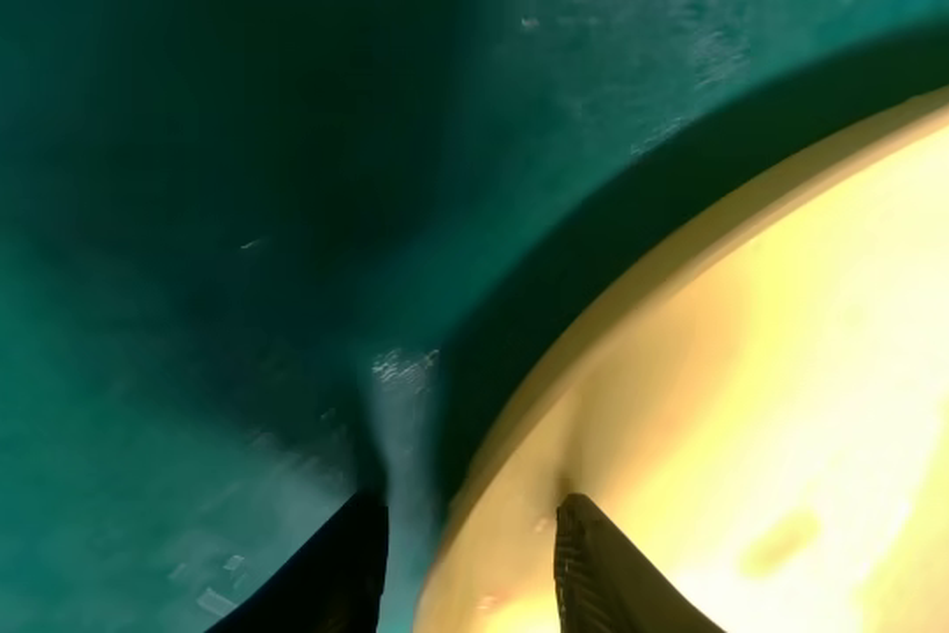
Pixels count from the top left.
Lining up the fingers on the yellow plate seen at (821, 352) means moving them 6.3 cm right and 2.2 cm up.
In the gripper's forward direction, the gap from the tips to the yellow plate seen at (821, 352) measures 1.8 cm.
